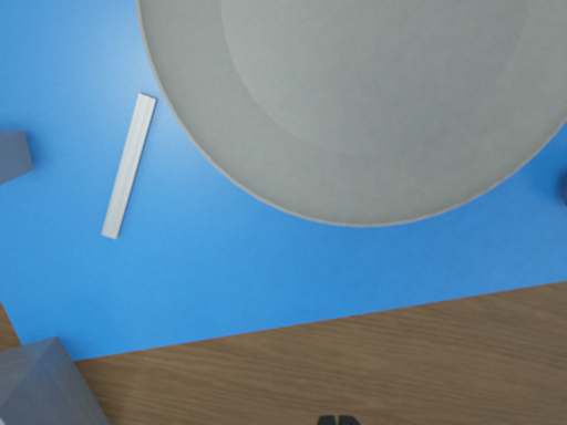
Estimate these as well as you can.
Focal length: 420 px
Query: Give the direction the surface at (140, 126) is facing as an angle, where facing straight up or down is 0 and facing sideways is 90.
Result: ~1 deg
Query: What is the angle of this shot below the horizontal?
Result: ~70 deg
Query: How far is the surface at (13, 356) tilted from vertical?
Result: ~0 deg
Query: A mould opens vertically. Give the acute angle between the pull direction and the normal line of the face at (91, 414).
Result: ~90 deg
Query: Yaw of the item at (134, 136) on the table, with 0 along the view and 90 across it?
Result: ~24 deg
